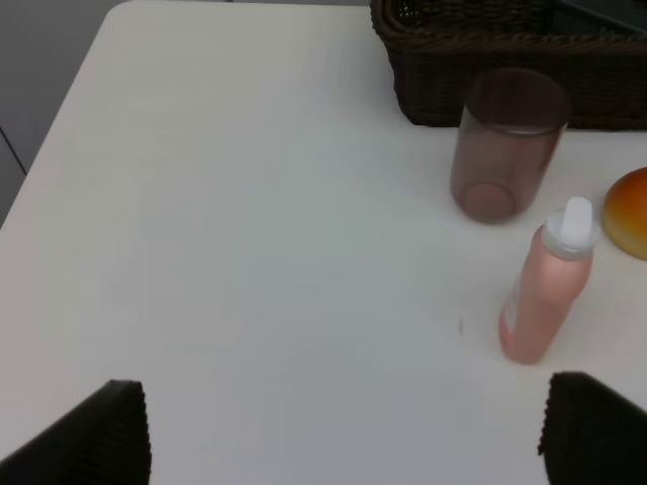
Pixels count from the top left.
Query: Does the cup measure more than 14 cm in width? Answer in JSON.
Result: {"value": false}
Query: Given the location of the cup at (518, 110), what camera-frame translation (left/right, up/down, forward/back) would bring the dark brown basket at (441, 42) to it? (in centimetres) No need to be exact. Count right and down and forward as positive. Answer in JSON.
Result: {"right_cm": 4, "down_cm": 6, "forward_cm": -5}
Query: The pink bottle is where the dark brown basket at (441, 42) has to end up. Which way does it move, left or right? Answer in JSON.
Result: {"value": "right"}
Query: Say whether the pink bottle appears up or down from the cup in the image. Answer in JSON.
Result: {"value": "down"}
